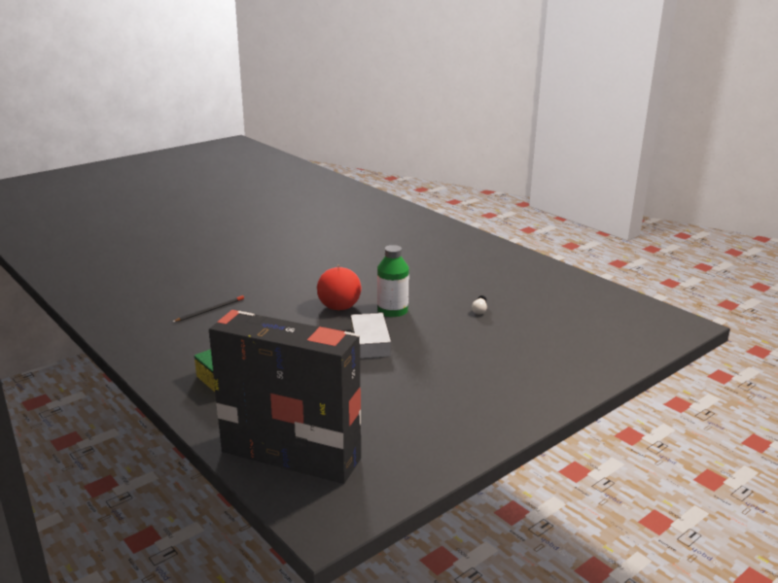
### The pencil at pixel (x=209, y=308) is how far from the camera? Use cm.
147 cm

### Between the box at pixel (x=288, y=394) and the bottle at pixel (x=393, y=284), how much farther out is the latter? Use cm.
42 cm

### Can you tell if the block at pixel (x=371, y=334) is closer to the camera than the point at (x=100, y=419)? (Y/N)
Y

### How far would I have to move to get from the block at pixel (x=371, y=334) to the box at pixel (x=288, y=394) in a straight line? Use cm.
35 cm

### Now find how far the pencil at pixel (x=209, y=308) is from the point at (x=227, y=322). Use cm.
46 cm

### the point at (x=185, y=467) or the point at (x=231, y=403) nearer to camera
The point at (x=231, y=403)

